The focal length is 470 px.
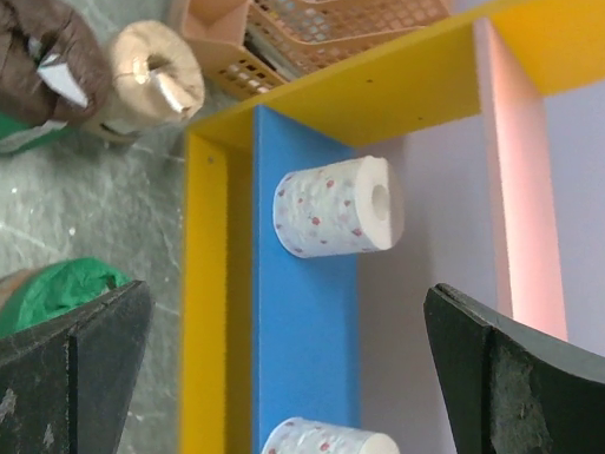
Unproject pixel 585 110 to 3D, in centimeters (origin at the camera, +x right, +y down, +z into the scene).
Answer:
(39.0, -16.1, 63.4)

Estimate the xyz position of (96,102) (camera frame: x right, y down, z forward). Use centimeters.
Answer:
(-18.2, -11.0, 41.1)

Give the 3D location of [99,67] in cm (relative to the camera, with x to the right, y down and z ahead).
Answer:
(-18.2, -14.3, 41.7)

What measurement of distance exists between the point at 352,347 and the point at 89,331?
1.846 ft

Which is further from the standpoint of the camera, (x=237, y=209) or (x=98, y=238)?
(x=237, y=209)

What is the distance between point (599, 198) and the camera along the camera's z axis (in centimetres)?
60.6

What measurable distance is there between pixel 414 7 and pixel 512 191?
491mm

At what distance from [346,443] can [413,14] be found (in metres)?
0.654

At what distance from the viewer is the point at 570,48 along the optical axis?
1.435ft

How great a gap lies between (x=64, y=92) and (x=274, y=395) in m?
0.359

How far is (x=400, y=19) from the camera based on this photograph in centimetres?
77.0

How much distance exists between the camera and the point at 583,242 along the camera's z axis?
0.609 meters

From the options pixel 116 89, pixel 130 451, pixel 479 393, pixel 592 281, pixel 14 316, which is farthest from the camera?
pixel 592 281

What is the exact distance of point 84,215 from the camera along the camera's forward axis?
0.514m

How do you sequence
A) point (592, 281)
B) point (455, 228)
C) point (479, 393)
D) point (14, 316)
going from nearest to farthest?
point (479, 393)
point (14, 316)
point (592, 281)
point (455, 228)

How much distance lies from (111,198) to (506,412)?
523 millimetres

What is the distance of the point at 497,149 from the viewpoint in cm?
36.7

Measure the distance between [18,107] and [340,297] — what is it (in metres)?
0.424

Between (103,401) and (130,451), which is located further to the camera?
(130,451)

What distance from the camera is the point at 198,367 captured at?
1.952 ft

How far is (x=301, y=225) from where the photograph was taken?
1.701 ft

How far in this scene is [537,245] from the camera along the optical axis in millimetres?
427

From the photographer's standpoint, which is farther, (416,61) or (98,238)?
(98,238)
